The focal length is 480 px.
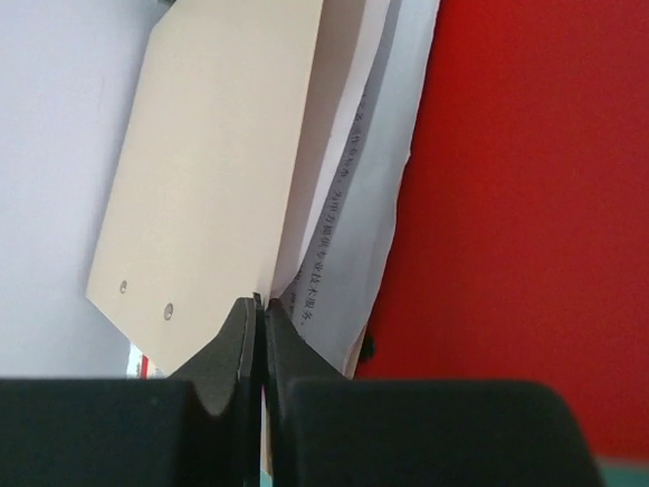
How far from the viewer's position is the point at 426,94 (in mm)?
167

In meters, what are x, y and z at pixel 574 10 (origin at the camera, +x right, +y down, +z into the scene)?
(0.064, -0.060, 0.131)

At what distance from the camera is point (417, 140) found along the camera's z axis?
167 millimetres

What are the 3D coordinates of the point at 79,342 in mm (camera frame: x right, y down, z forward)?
(-207, 84, 385)

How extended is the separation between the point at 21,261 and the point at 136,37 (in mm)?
207

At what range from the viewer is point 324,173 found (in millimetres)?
145

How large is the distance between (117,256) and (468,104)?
240 mm

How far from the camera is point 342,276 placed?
0.515 feet

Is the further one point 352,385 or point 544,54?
point 544,54

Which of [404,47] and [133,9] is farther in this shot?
[133,9]

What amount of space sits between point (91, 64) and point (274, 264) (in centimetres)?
31.3

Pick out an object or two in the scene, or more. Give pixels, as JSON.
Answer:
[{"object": "tan folder", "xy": [225, 136]}]

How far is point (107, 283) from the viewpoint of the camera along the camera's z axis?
0.313 m

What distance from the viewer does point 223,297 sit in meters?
0.165

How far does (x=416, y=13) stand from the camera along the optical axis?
6.30 inches

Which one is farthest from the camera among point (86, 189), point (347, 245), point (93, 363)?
point (93, 363)

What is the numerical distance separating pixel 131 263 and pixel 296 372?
219 millimetres

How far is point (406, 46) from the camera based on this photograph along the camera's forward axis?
0.523ft
